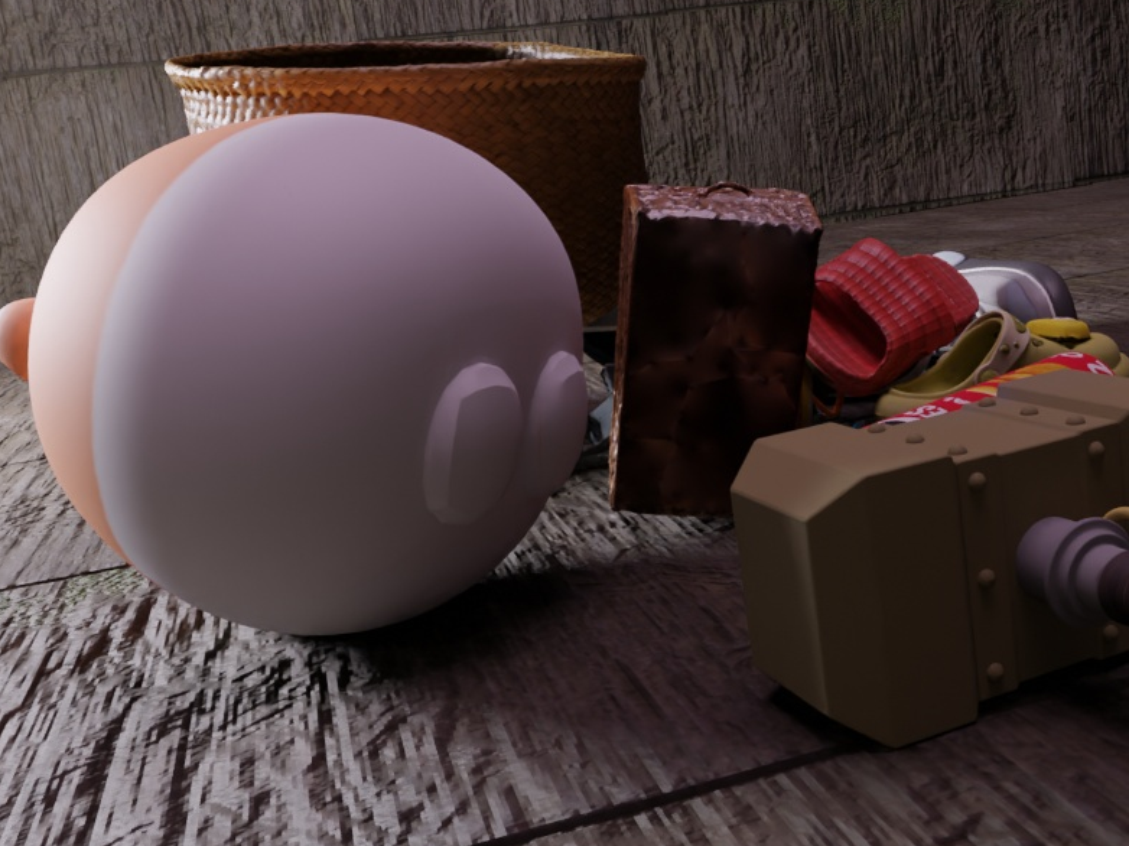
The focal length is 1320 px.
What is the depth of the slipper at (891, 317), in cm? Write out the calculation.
Edge pixels: (813, 367), (953, 266)
Actual size across the line of sight ≈ 12.9 cm
Apparent size = √((953 − 813)² + (367 − 266)²) = 173 px
Distance = focal length × actual size / apparent size = 1320 × 12.9 / 173 = 98.4 cm
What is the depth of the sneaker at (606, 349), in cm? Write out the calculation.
Edge pixels: (585, 351), (943, 351)
Actual size across the line of sight ≈ 28.7 cm
Apparent size = 943 − 585 = 358 px
Distance = focal length × actual size / apparent size = 1320 × 28.7 / 358 = 105.8 cm
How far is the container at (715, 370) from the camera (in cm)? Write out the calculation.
Edge pixels: (724, 182), (705, 516)
Actual size across the line of sight ≈ 20.0 cm
Apparent size = √((724 − 705)² + (516 − 182)²) = 335 px
Distance = focal length × actual size / apparent size = 1320 × 20.0 / 335 = 78.8 cm
